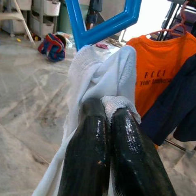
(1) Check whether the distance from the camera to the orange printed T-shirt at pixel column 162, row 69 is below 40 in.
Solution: Yes
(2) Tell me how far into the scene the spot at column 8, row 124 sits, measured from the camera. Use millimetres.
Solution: 1012 mm
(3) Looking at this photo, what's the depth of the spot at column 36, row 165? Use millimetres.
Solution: 864 mm
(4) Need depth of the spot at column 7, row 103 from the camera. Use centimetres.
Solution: 114.0 cm
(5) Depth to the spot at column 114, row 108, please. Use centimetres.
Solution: 8.0 cm
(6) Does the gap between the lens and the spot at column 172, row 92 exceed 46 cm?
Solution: Yes
